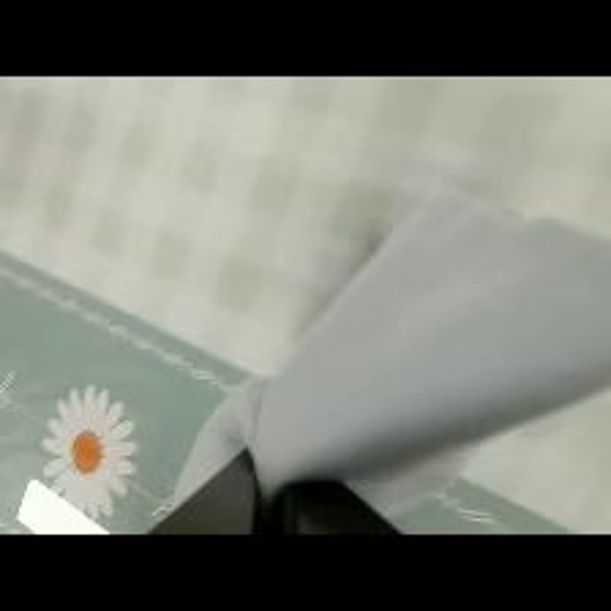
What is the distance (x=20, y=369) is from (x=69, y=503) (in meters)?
0.149

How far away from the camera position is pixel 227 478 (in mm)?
164

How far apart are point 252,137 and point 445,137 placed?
15.1 cm

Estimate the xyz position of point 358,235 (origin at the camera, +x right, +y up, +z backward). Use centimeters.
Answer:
(6.6, 7.3, -43.9)

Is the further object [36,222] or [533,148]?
[36,222]

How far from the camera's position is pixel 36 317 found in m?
0.634

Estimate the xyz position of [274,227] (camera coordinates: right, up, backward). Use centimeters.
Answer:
(0.7, 8.5, -47.6)

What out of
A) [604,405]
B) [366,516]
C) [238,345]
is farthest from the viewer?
[238,345]

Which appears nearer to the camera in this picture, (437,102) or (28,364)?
(437,102)

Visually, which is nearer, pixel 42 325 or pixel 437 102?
pixel 437 102

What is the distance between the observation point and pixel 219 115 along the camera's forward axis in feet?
1.640

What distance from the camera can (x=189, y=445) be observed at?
1.712ft

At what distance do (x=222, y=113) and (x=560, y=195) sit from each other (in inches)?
10.33

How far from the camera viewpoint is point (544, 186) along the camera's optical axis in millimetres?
377

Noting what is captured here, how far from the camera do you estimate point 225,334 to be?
0.502m

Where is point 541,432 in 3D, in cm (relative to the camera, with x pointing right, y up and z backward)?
(16.9, -5.7, -38.3)

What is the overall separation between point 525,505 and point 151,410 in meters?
0.307

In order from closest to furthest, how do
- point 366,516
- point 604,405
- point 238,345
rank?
point 366,516 → point 604,405 → point 238,345

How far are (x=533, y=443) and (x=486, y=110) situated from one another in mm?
209

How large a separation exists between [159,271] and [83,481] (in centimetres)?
21.6

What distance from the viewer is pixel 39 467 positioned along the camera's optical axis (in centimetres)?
62.5

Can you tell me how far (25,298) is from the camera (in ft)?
2.113

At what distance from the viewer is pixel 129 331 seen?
566 millimetres
